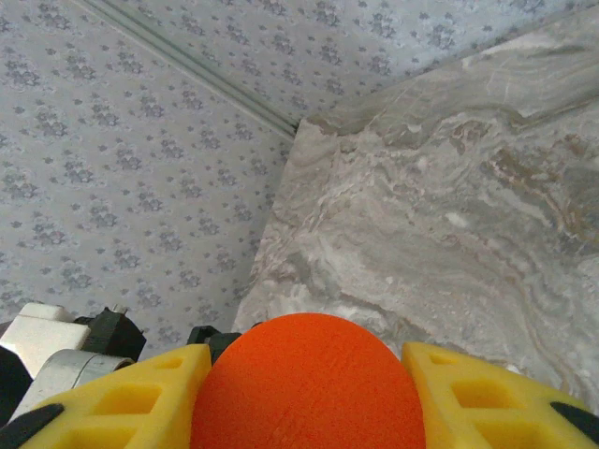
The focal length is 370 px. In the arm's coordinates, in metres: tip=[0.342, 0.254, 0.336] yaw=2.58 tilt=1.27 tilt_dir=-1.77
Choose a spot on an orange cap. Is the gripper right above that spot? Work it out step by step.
Orange cap: at (306, 381)
Going straight down, the gripper lands at: (304, 363)
Error right in the picture ≈ 0.011 m
Error up in the picture ≈ -0.008 m
Picture right, in the arm's axes = (cos(yaw), sin(yaw)) = (cos(2.58), sin(2.58)) = (-0.846, 0.533)
Picture up, in the arm's axes = (-sin(yaw), cos(yaw)) = (-0.533, -0.846)
Move = error right × picture right + error up × picture up = 0.011 × (-0.846, 0.533) + (-0.008) × (-0.533, -0.846) = (-0.005, 0.013) m
Goal = tip + move = (0.342, 0.254) + (-0.005, 0.013) = (0.337, 0.267) m
Distance to move = √((-0.005)² + 0.013²) = 0.014 m
Lined up (within 0.02 m)? 0.014 < 0.02, so yes
